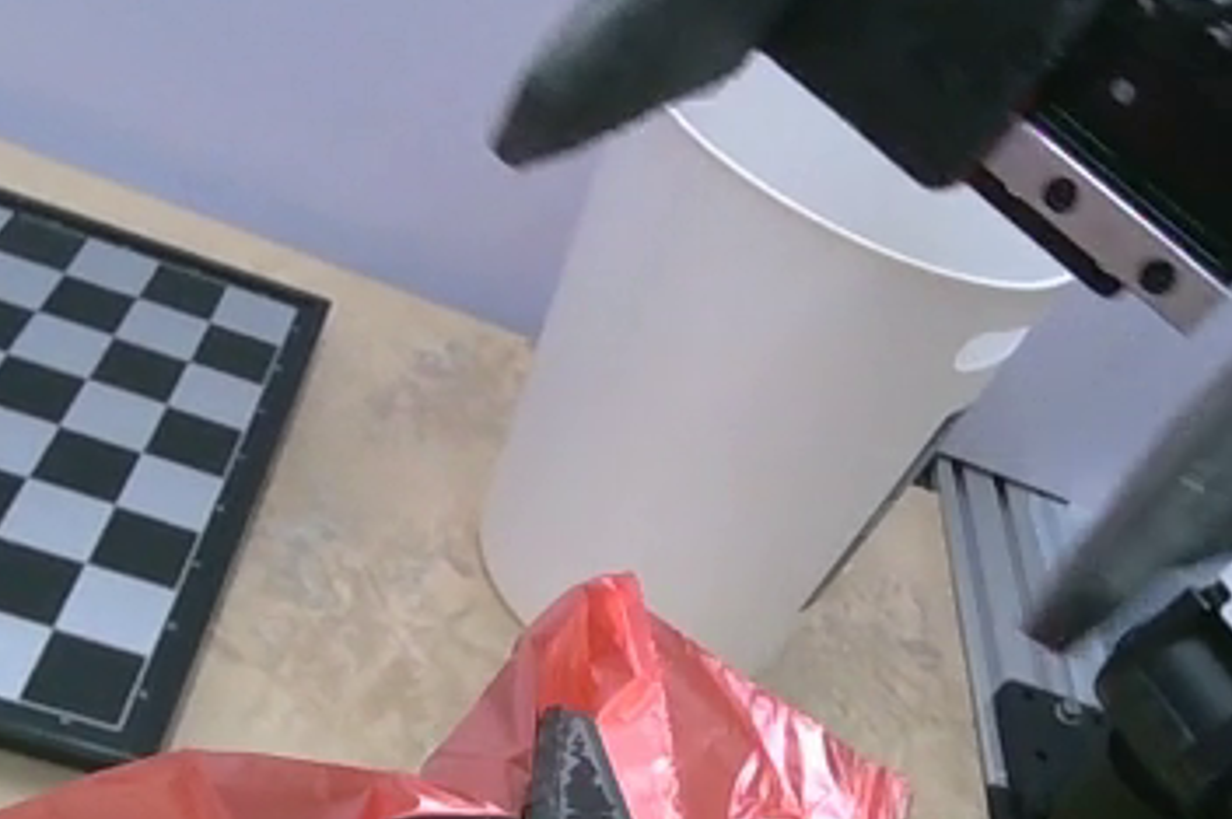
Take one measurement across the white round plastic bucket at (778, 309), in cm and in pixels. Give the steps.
Actual span: about 16.1 cm
Edge pixels: (568, 264), (881, 510)
Apparent span = sqrt((881 - 568)^2 + (510 - 264)^2) = 398 px
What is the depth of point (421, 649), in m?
0.59
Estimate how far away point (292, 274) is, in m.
0.76
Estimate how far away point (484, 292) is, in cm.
81.7
